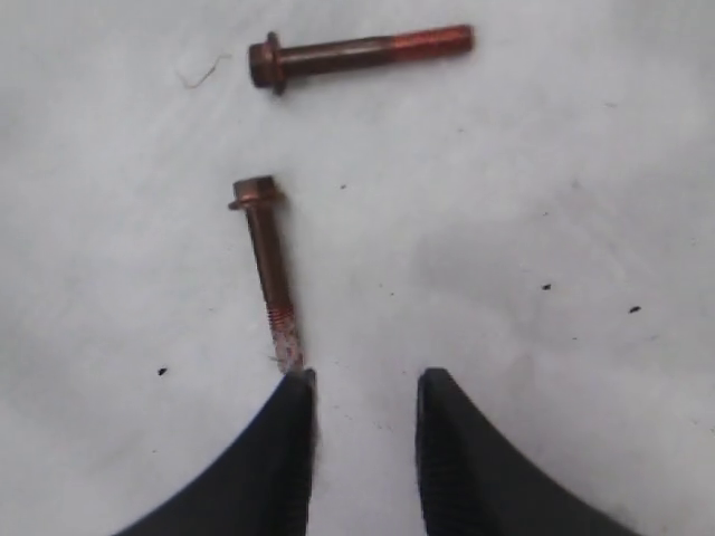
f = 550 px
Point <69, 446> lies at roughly 23.1 centimeters from the camera.
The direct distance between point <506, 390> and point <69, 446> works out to 18.0 centimeters.
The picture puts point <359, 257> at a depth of 20.3 centimeters.
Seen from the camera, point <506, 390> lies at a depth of 20.5 centimeters.
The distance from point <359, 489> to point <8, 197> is 17.9 centimeters.
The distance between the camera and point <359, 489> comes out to 21.9 centimeters.
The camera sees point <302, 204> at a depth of 20.2 centimeters.
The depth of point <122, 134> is 20.6 centimeters.
